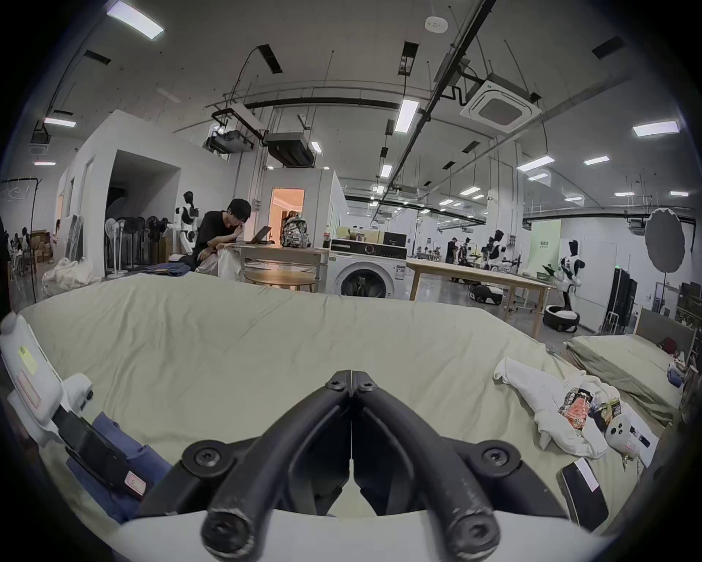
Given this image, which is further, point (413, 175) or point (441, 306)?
point (413, 175)

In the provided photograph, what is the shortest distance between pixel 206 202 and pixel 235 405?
240.83 inches

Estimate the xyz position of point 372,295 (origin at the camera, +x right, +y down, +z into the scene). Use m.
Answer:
(0.167, 0.113, 1.632)

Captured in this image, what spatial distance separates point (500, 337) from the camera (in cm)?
62.5

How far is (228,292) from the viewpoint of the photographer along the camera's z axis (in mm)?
807

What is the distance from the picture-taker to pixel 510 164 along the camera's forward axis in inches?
188.54

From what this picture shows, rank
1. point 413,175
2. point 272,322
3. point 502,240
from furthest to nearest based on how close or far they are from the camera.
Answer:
point 413,175, point 502,240, point 272,322

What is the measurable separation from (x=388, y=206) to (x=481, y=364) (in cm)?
817.9

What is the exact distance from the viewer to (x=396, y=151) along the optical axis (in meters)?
7.405

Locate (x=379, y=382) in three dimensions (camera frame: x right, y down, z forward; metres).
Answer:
(0.058, 0.205, 0.385)

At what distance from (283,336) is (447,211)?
334.20 inches

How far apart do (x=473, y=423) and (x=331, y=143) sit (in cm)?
935.7

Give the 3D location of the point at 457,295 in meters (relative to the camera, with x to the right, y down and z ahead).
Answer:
(2.500, 0.346, 4.475)

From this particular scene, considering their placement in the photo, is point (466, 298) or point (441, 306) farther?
point (466, 298)

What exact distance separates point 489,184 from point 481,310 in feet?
23.044

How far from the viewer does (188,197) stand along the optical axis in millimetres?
2861

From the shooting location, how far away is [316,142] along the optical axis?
7.090 m

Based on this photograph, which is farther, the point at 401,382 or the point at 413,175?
the point at 413,175

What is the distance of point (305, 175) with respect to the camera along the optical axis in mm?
6041

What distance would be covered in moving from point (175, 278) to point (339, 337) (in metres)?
0.933

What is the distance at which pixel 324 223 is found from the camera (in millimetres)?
6316

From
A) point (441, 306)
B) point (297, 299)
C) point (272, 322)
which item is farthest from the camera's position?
point (441, 306)

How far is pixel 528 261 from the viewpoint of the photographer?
12.764 ft
